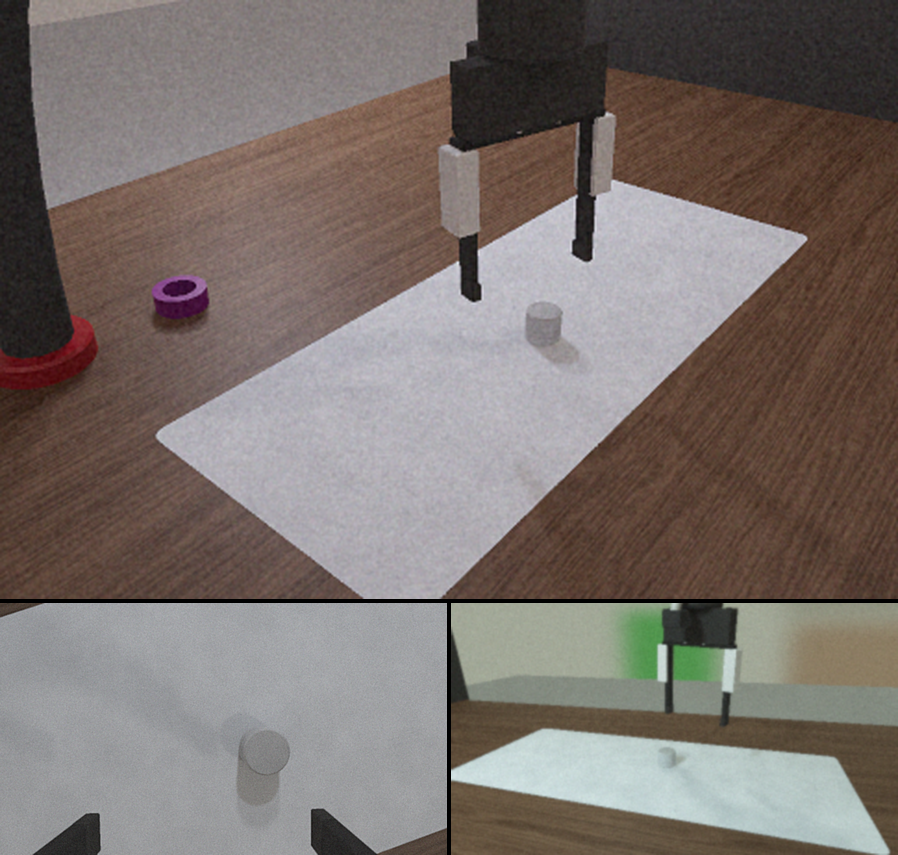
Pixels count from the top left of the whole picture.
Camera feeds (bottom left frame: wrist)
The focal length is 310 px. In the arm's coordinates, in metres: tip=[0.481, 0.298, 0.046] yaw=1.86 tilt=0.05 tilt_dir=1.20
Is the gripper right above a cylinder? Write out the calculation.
Cylinder: at (264, 750)
Going straight down, the gripper lands at: (205, 784)
Gap right in the image ≈ 0.041 m
Gap up in the image ≈ 0.029 m
Image right, in the arm's axes = (cos(yaw), sin(yaw)) = (cos(1.86), sin(1.86)) = (-0.285, 0.958)
Image up, in the arm's axes = (-sin(yaw), cos(yaw)) = (-0.958, -0.285)
Move = gap right × image right + gap up × image up = 0.041 × (-0.285, 0.958) + 0.029 × (-0.958, -0.285) = (-0.039, 0.031) m
New position = tip + move = (0.481, 0.298) + (-0.039, 0.031) = (0.442, 0.329) m
Length of the move = √((-0.039)² + 0.031²) = 0.050 m
Lined up (within 0.02 m)? 0.050 ≥ 0.02, so no
